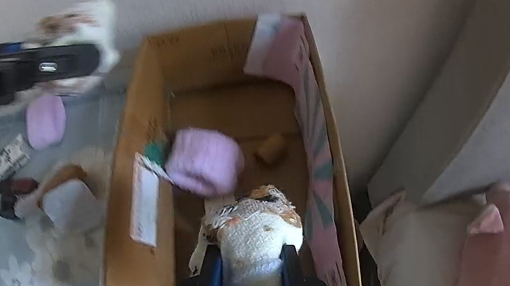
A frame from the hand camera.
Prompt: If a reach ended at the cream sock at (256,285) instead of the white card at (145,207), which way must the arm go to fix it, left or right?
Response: left

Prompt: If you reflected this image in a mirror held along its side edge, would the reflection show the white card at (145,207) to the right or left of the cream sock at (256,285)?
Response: right

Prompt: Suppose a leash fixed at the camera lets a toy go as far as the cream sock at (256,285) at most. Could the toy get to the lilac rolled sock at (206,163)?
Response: no

